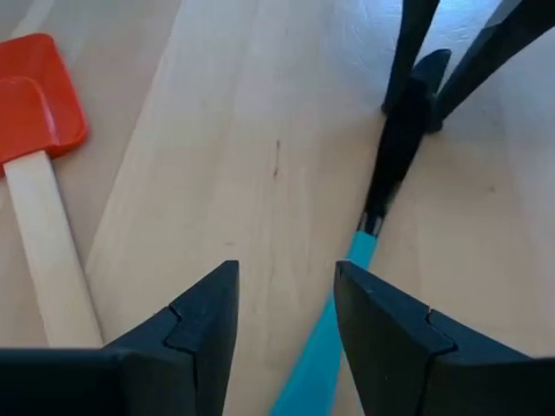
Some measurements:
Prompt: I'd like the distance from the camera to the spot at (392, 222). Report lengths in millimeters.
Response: roughly 172 mm

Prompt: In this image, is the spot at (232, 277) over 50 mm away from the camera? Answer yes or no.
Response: yes

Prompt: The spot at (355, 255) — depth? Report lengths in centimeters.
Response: roughly 16.1 cm

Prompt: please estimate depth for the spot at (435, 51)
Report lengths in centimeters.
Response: roughly 22.0 cm

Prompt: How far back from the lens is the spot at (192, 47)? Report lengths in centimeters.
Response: roughly 21.5 cm

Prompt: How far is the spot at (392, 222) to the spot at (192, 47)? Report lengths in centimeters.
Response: roughly 14.8 cm

